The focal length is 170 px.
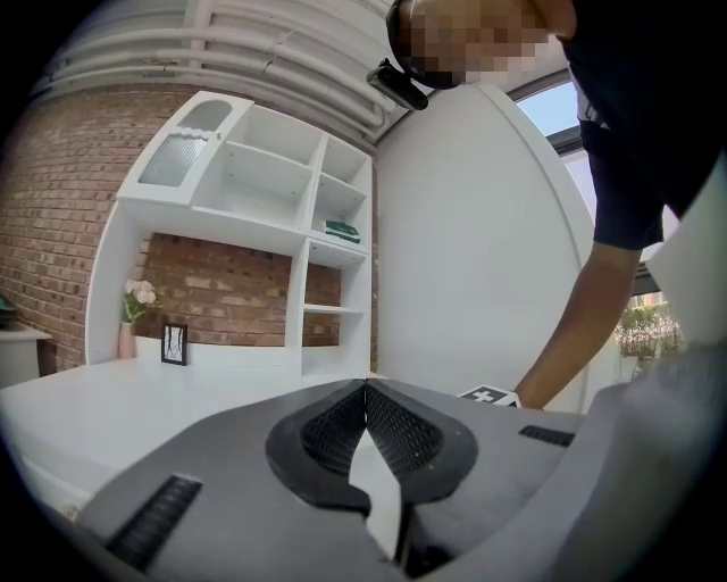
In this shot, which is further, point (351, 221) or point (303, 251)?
point (351, 221)

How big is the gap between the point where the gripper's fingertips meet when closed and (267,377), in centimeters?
61.4

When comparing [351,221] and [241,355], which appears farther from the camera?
[351,221]

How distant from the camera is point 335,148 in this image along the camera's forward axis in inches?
32.22

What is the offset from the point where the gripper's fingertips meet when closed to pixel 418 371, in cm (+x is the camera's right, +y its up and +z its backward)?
(28.6, -38.7, -74.9)

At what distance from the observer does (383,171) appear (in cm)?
130.7

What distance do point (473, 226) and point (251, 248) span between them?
109.4 centimetres

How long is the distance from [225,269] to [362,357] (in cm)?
75.9

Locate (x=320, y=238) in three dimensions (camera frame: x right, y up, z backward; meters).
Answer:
(-0.173, 0.207, -0.651)

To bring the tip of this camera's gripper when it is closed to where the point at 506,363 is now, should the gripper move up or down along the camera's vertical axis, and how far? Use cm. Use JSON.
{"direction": "down", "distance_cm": 23.9}

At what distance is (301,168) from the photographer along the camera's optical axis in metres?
0.65

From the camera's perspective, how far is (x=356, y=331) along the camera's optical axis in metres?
0.78

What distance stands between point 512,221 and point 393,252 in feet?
2.33

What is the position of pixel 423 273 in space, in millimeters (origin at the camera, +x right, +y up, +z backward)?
(326, 94, -921)

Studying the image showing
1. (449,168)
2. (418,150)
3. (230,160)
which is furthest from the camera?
(418,150)

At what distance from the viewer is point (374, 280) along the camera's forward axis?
47.25 inches

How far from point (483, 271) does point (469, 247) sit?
0.14 metres

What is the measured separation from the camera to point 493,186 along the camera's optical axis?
627 millimetres

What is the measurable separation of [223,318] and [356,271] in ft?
2.20

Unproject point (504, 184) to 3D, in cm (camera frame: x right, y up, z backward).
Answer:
(64.6, 48.7, -58.2)

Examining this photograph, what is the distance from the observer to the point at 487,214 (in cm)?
65.5

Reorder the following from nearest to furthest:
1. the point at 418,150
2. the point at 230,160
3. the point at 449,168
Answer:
1. the point at 230,160
2. the point at 449,168
3. the point at 418,150

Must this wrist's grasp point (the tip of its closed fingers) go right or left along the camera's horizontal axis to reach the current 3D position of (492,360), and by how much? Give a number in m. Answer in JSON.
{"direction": "right", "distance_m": 0.522}

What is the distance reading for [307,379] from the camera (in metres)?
0.55

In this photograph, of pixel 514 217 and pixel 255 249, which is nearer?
pixel 514 217

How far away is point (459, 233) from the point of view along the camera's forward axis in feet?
2.52

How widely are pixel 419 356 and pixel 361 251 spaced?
62.7 cm
